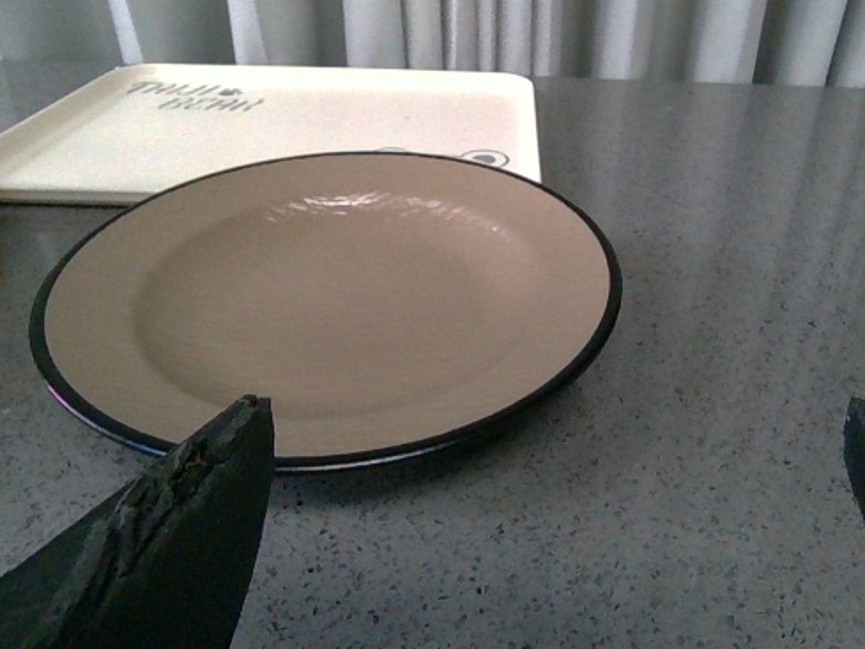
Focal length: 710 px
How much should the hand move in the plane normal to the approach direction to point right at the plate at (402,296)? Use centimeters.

4.8 centimeters left, 10.8 centimeters down

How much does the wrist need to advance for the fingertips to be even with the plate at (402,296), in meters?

about 0.198 meters

